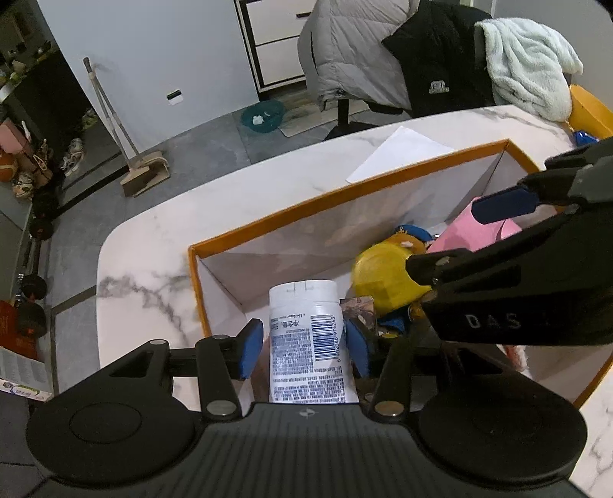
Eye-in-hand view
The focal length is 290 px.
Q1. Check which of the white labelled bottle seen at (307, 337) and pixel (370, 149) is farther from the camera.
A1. pixel (370, 149)

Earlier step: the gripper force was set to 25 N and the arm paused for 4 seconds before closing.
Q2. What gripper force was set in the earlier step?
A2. The gripper force was set to 25 N.

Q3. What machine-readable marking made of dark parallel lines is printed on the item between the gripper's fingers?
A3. It has a barcode printed on it.

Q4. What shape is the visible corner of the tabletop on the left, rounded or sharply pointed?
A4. That corner of the tabletop is rounded.

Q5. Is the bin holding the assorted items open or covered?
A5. The bin is open at the top.

